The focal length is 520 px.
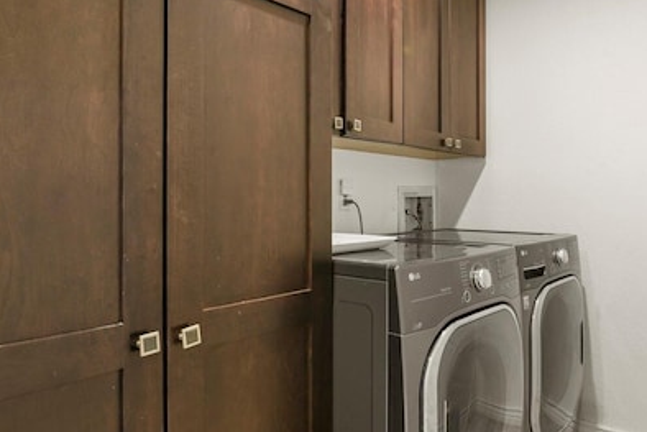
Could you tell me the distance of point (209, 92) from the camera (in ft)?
3.84

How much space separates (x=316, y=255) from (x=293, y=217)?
5.0 inches

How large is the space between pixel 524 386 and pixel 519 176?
1.20m

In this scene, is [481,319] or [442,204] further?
[442,204]

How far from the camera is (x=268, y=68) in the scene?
50.7 inches

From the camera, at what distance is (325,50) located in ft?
4.67

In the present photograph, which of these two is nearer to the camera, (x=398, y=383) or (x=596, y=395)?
(x=398, y=383)

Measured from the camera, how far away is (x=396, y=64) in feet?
6.61

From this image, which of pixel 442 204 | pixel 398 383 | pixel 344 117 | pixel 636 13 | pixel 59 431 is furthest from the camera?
pixel 442 204

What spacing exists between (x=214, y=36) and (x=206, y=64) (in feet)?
0.23

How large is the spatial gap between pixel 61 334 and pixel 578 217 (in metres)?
2.22

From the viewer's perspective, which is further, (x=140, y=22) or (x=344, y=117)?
(x=344, y=117)

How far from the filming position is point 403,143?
6.79 feet

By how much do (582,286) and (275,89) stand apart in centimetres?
176

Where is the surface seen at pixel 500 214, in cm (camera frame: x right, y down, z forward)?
(93, -1, 265)

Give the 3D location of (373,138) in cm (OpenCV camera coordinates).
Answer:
(19, -29, 191)

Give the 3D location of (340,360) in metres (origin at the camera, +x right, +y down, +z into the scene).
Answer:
(0.05, 0.39, 1.40)

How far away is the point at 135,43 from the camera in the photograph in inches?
40.8

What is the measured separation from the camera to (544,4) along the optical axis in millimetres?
2465

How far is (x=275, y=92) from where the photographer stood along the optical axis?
130 cm

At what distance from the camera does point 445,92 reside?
2321 millimetres

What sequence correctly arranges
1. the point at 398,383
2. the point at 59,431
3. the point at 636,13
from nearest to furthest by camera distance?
the point at 59,431 → the point at 398,383 → the point at 636,13

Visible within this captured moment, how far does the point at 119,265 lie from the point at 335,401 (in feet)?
2.31
